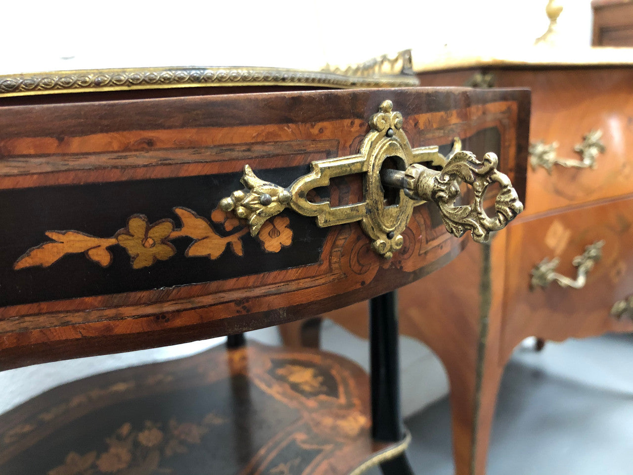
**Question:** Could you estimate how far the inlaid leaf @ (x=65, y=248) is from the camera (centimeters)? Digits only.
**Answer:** 25.2

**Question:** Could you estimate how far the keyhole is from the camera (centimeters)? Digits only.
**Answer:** 31.5

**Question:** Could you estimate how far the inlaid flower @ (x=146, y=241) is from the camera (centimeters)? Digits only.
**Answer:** 25.9

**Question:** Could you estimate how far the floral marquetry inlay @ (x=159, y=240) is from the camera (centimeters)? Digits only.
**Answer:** 26.1

